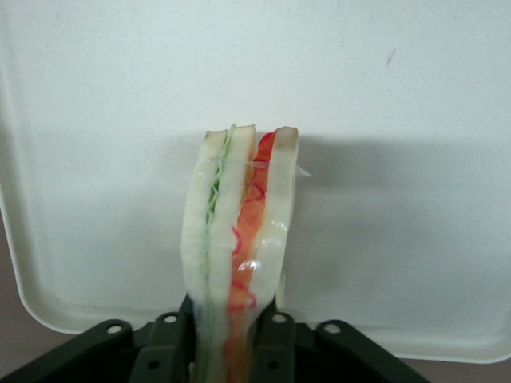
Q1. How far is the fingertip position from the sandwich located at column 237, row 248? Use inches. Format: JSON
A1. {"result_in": 2.1}

